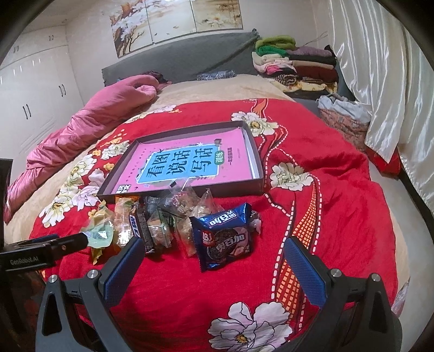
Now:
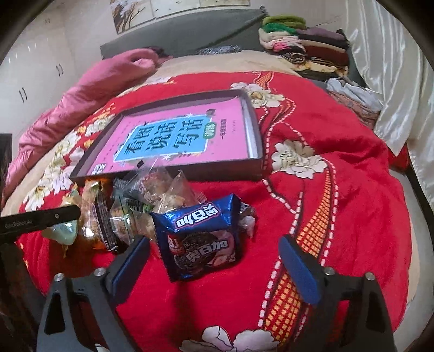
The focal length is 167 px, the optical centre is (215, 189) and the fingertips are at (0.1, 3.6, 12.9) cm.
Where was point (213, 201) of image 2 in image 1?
[231, 209]
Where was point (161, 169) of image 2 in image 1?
[189, 188]
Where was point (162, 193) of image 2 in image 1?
[191, 206]
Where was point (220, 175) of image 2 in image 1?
[232, 192]
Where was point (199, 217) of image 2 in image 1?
[225, 218]
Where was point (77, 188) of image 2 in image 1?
[105, 204]
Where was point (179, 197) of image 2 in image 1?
[206, 208]
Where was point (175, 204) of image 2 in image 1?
[204, 212]
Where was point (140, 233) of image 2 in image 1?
[176, 235]
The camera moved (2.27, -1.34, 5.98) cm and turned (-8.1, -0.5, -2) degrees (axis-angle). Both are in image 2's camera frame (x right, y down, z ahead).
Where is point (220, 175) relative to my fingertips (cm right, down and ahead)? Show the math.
Match in image 1: (232, 192)
Lens distortion: small
With the camera's turn undone = (232, 192) rotated by (8.1, 0.5, 2) degrees = (234, 169)
Parallax in x = 234 - 220 = 14 px
Pixels from centre = 234 - 215 = 19 px
Depth = (focal length * move right - pixels from centre * move ahead) / parallax = (167 * 2.27 - 19 * 5.98) / 14 = (379.09 - 113.62) / 14 = 265.47 / 14 = 19.0 cm
Right of the camera = (x - centre x) * depth / focal length = (220 - 215) * 19.0 / 167 = 0.6 cm
Down from the camera = (y - centre y) * depth / focal length = (175 - 189) * 19.0 / 167 = -1.6 cm
Offset = (right, down, depth) - fingertips = (0.6, -1.6, 19.0) - (0.1, 3.6, 12.9) = (0.5, -5.2, 6.1) cm
Between the fingers? no
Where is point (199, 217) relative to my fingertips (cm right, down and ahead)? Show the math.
Match in image 1: (225, 218)
Lens distortion: small
With the camera's turn undone = (225, 218) rotated by (8.1, 0.5, 2) degrees = (226, 194)
Parallax in x = 226 - 199 = 27 px
Pixels from centre = 226 - 215 = 11 px
Depth = (focal length * move right - pixels from centre * move ahead) / parallax = (167 * 2.27 - 11 * 5.98) / 27 = (379.09 - 65.78) / 27 = 313.31 / 27 = 11.6 cm
Right of the camera = (x - centre x) * depth / focal length = (199 - 215) * 11.6 / 167 = -1.1 cm
Down from the camera = (y - centre y) * depth / focal length = (217 - 189) * 11.6 / 167 = 1.9 cm
Offset = (right, down, depth) - fingertips = (-1.1, 1.9, 11.6) - (0.1, 3.6, 12.9) = (-1.2, -1.7, -1.3) cm
Between the fingers? no
